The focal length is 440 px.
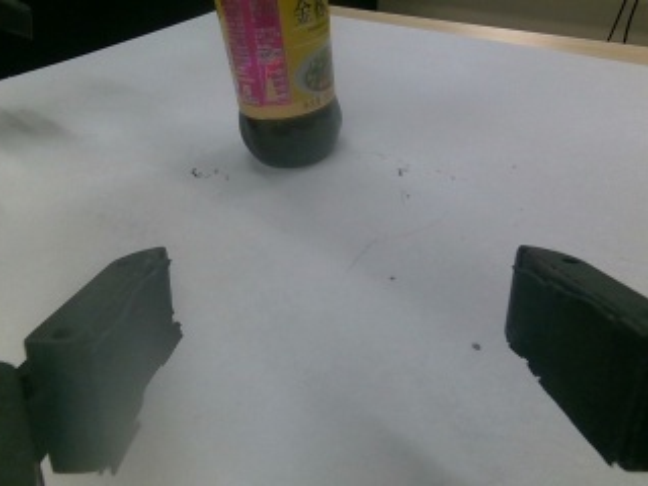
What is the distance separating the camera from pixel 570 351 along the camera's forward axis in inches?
3.12

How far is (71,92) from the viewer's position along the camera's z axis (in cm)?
43.1

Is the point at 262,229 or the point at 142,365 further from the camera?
the point at 262,229

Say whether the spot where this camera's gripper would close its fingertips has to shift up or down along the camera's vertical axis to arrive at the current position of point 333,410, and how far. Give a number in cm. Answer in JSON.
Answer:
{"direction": "down", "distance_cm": 5.2}

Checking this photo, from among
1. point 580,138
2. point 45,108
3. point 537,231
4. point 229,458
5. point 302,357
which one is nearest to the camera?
point 229,458

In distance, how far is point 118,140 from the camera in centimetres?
33.5

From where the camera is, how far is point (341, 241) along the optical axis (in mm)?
222

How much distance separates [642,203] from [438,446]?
0.556 feet

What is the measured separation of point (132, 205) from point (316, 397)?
17.4cm

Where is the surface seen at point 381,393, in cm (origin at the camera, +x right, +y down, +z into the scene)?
(2.0, 5.4, 15.8)

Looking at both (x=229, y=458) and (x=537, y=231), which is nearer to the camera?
(x=229, y=458)

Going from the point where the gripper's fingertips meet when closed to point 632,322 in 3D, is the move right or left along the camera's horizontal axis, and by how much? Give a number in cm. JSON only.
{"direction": "right", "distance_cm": 4.3}

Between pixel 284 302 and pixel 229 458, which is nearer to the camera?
pixel 229 458

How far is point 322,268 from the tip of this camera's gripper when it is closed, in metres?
0.096

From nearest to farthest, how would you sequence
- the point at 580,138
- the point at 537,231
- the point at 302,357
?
the point at 302,357 → the point at 537,231 → the point at 580,138

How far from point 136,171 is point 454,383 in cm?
24.3

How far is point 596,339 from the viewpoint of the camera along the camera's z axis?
0.242 ft

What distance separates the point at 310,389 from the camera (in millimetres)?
161

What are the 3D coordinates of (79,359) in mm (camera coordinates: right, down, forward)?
(-35, 17, 62)

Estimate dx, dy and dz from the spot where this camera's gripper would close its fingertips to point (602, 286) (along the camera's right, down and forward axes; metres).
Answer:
(0.045, 0.001, -0.034)

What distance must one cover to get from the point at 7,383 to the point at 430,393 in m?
0.132

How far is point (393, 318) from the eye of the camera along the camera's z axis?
18.3 cm

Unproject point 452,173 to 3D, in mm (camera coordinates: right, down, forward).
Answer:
(74, -41, 260)

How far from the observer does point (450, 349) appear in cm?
17.0

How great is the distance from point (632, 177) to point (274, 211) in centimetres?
19.3

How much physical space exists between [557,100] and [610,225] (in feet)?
0.457

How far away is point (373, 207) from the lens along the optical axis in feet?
0.790
